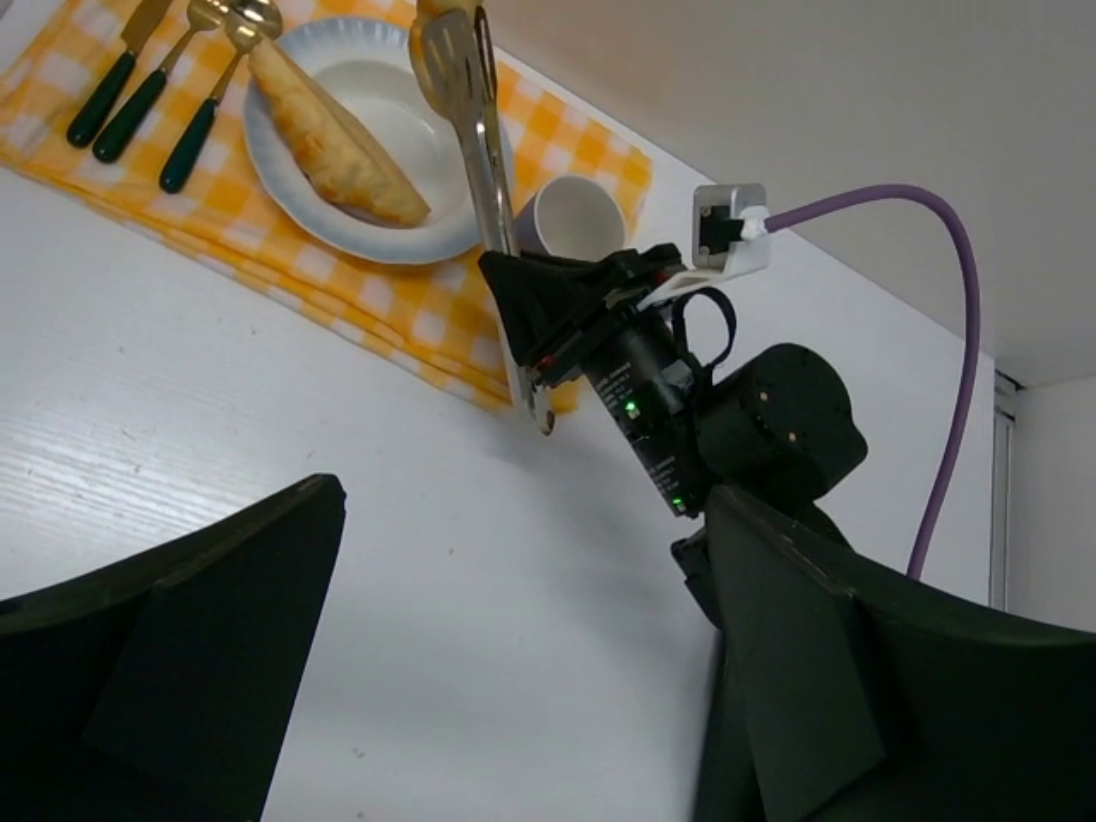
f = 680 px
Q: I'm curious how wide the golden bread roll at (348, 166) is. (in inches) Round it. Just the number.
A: 2
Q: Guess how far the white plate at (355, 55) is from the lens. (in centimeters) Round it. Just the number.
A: 53
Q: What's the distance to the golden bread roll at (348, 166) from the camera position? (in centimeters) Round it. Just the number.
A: 46
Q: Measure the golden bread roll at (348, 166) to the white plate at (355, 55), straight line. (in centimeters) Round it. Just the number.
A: 13
